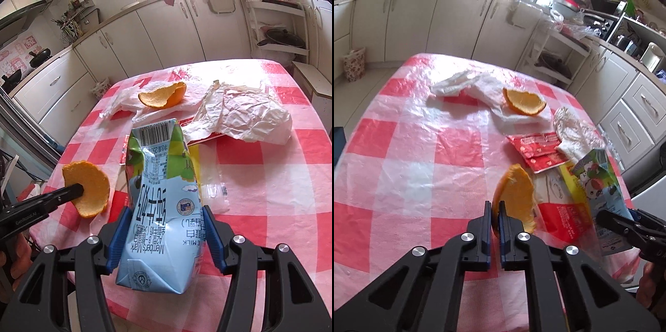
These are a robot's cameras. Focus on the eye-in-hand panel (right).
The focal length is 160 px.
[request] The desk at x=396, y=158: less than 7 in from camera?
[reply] Yes.
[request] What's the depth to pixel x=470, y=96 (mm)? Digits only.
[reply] 238
